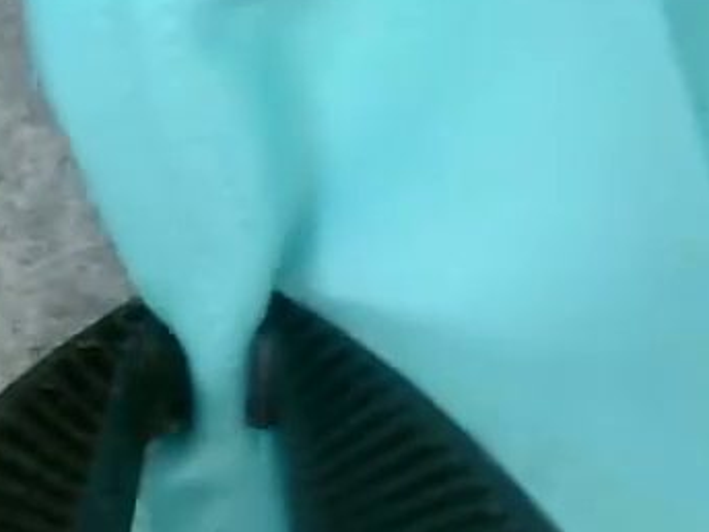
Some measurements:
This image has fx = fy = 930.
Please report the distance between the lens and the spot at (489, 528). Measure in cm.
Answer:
9.2 cm.
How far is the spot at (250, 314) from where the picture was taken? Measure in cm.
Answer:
11.4 cm.
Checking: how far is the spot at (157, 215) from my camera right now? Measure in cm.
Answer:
10.6 cm.
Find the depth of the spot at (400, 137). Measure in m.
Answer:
0.109 m.
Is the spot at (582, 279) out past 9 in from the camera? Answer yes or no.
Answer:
No.
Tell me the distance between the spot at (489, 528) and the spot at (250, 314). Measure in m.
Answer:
0.038 m.
